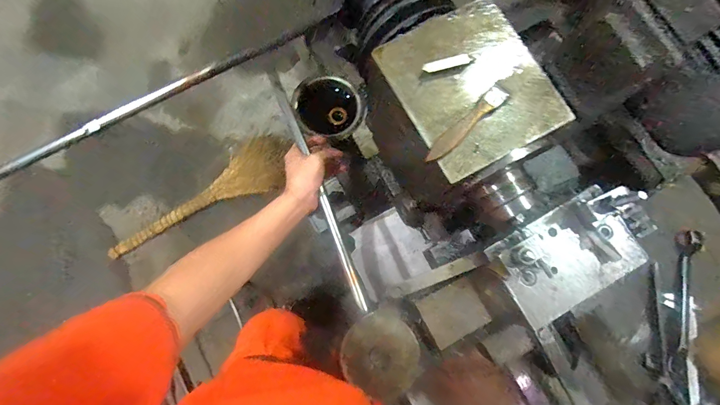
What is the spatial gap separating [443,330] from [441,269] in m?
0.08

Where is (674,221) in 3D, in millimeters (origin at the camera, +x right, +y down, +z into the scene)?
(592, 36, 626)

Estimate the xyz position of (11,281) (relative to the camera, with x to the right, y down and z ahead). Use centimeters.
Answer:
(-118.9, 26.8, 113.6)

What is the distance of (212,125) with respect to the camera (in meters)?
1.50

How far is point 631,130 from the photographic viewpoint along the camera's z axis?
48.1cm

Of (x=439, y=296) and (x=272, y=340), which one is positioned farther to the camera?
(x=272, y=340)

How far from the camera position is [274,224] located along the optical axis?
0.44m

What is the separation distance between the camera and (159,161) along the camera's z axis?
1.50 meters

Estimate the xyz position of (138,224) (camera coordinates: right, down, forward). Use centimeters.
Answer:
(-89.6, 8.8, 134.6)

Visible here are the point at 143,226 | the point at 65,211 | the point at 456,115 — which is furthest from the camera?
the point at 143,226

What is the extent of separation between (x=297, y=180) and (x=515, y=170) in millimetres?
274

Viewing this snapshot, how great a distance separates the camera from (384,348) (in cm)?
42.9

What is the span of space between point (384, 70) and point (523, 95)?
149 millimetres

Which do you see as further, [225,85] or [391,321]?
[225,85]

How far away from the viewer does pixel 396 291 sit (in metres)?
0.44

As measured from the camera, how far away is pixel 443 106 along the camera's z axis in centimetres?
34.8

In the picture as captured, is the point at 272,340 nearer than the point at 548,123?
No

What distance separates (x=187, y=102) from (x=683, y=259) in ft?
5.28

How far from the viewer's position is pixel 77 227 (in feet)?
3.69

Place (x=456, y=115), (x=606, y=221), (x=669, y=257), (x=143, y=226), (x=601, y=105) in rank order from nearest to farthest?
(x=456, y=115) → (x=606, y=221) → (x=601, y=105) → (x=669, y=257) → (x=143, y=226)

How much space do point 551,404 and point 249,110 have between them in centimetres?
148.9

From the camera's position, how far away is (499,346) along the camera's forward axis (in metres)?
0.46

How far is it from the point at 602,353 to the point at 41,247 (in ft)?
5.09
